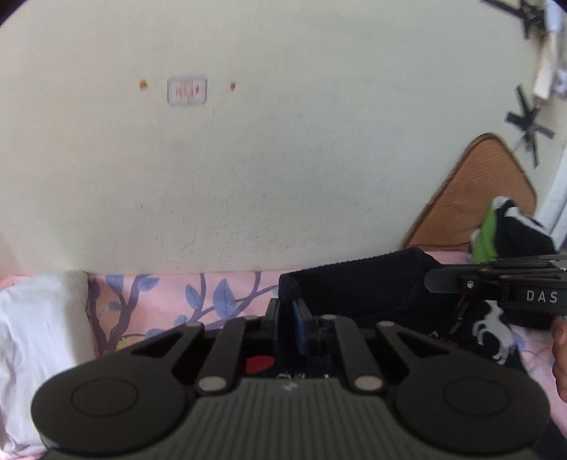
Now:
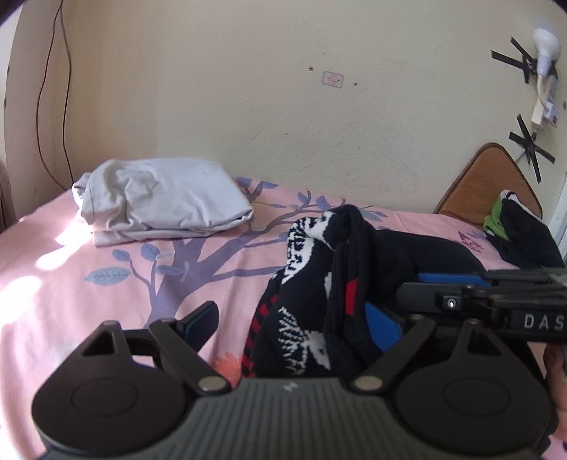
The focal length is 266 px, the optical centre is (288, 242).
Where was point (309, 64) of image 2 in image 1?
[138, 77]
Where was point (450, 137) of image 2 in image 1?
[421, 138]
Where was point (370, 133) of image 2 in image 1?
[279, 167]
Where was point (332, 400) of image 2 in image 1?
on the gripper
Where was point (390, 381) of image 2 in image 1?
on the gripper
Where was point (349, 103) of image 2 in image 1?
[230, 126]
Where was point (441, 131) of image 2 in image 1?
[407, 133]
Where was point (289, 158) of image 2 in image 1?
[160, 238]
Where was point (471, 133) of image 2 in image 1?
[454, 125]
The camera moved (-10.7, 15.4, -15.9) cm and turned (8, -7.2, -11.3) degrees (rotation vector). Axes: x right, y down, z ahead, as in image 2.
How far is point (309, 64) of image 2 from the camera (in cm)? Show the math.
Match in image 1: (138, 77)
Lens distortion: too large to triangulate
Depth by eye ≈ 35.6 cm
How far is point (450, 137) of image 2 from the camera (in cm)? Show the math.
Match in image 1: (421, 138)
Lens distortion: too large to triangulate
Depth by eye ≈ 41.1 cm
